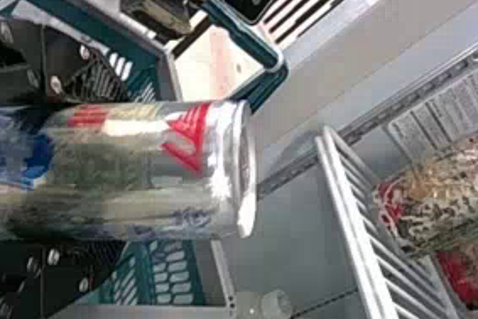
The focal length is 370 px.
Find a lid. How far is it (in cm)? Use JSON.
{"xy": [276, 308], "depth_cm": 36.3}
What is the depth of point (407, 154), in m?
0.363
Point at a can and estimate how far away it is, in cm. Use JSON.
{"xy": [130, 171], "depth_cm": 12.8}
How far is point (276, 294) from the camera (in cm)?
37.2
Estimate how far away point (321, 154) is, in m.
0.291
